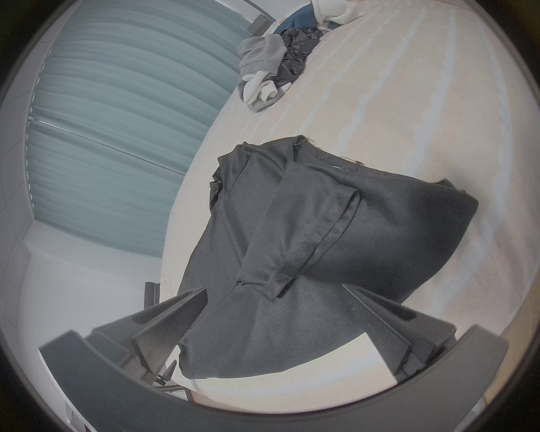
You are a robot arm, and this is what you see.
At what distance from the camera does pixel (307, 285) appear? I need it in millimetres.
about 119 millimetres
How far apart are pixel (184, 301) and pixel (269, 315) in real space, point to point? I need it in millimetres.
about 102 millimetres
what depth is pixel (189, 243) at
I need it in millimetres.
about 449 millimetres
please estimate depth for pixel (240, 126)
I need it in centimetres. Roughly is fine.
about 41 centimetres
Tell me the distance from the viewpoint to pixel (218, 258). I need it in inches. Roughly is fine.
about 10 inches
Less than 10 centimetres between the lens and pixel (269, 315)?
no
